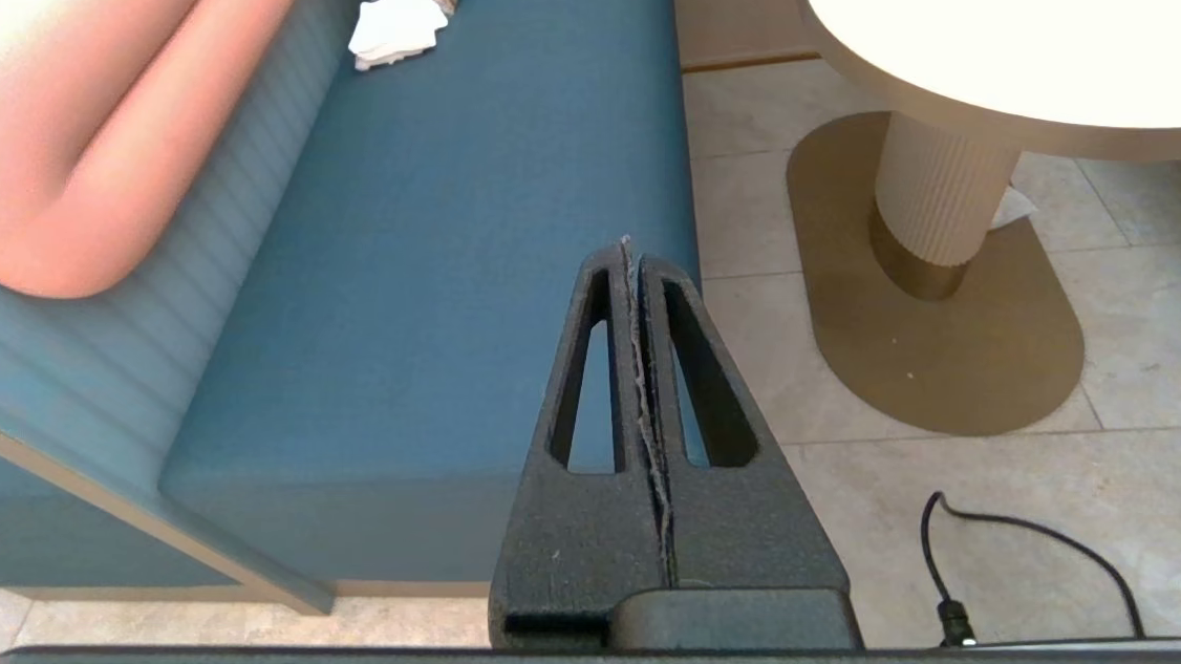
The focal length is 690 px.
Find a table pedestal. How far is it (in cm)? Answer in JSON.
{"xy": [947, 326], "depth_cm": 103.9}
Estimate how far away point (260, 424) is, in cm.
68.3
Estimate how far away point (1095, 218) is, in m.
1.111
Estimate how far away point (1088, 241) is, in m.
1.087
